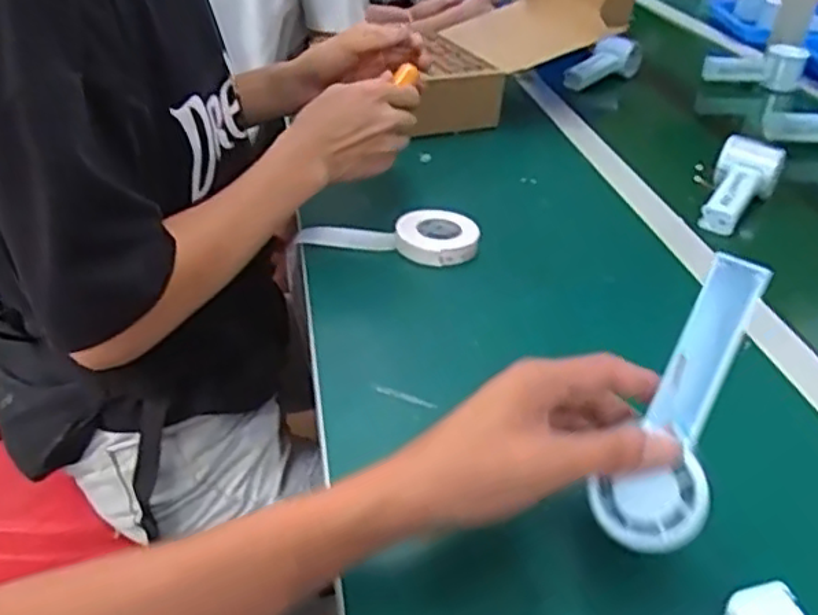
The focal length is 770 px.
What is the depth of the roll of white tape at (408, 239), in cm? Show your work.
Endpoints: (294, 238), (479, 238)
Physical size ≈ 17.3 cm
Apparent size = 479 - 294 = 185 px
Depth = focal length · physical size / apparent size = 770 · 17.3 / 185 = 72.0 cm
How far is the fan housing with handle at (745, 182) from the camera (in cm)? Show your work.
Endpoints: (758, 140), (725, 236)
Physical size ≈ 10.8 cm
Apparent size = √((758 - 725)² + (236 - 140)²) = 102 px
Depth = focal length · physical size / apparent size = 770 · 10.8 / 102 = 81.5 cm
